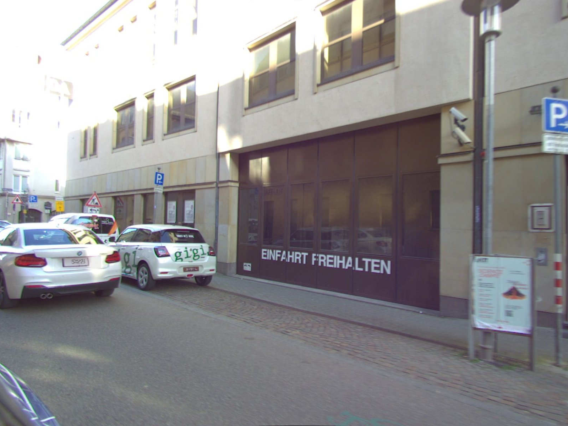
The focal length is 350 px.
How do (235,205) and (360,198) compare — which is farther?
(235,205)

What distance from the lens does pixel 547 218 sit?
5.58m

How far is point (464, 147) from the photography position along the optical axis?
6.59m

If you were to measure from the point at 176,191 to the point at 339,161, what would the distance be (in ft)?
25.2

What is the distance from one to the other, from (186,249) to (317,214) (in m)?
3.59

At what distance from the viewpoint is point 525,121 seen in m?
5.86

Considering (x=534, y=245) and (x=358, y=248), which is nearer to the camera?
(x=534, y=245)

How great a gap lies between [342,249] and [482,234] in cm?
359

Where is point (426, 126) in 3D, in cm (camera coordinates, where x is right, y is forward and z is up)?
(313, 761, 183)

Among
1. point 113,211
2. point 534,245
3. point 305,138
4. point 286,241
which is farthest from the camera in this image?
point 113,211

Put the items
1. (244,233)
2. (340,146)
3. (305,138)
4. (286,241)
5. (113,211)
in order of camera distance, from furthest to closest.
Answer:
(113,211)
(244,233)
(286,241)
(305,138)
(340,146)

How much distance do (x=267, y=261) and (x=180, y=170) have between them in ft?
18.3

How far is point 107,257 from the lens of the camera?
243 inches

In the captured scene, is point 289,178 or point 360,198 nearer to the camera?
point 360,198

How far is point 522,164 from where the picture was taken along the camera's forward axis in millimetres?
5897

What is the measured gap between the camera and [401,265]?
311 inches

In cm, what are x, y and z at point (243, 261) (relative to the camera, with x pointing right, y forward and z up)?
(-135, 1201, -159)

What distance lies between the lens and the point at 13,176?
30.4 meters

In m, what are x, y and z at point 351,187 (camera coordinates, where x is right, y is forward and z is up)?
(1.73, 8.88, 0.63)

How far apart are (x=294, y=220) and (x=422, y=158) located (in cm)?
415

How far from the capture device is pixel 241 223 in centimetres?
1221

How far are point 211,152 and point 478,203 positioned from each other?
9.11 metres

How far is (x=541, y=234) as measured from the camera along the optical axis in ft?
18.6
